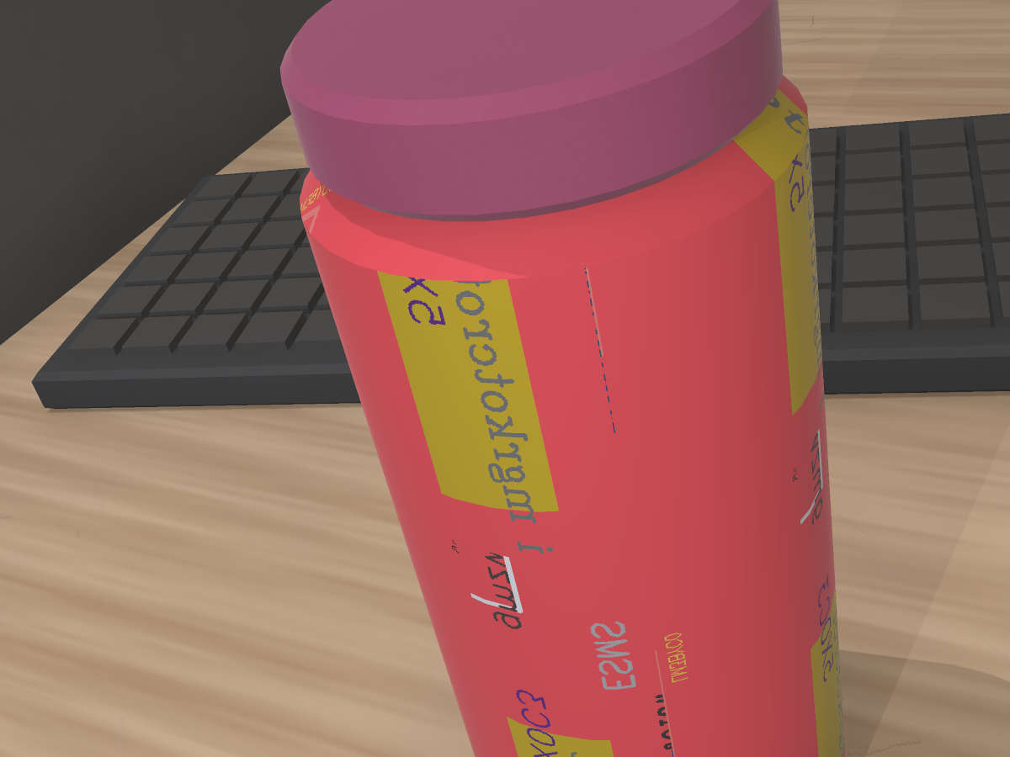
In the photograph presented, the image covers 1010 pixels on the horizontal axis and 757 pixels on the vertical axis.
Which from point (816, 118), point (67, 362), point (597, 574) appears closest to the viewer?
point (597, 574)

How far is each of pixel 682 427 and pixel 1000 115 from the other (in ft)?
0.952

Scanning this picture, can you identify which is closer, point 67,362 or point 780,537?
point 780,537

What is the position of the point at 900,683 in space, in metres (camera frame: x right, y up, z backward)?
(0.077, -0.060, -0.246)

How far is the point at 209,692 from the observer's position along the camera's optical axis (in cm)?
28.0

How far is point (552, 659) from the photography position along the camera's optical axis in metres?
0.179

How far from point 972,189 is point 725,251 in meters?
0.247

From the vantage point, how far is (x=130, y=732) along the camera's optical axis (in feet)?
0.901

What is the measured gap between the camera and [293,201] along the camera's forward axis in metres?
0.438

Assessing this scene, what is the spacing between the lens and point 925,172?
371mm

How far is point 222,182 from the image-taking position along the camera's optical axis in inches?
18.22

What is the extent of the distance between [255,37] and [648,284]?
1.383 ft

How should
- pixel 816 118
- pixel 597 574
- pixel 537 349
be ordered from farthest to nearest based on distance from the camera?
pixel 816 118 > pixel 597 574 > pixel 537 349

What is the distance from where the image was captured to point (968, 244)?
1.112ft

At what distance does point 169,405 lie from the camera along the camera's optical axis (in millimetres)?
376

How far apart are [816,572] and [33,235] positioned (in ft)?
1.098

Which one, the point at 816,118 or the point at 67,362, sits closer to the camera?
the point at 67,362

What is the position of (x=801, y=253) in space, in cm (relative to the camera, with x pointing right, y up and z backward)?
(3.7, 1.6, -15.9)

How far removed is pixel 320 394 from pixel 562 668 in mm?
193

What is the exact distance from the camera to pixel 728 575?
17.1 centimetres

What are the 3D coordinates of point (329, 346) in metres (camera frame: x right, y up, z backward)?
(-0.050, 0.009, -0.360)

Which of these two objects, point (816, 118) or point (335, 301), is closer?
point (335, 301)

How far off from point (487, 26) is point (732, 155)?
0.033 meters
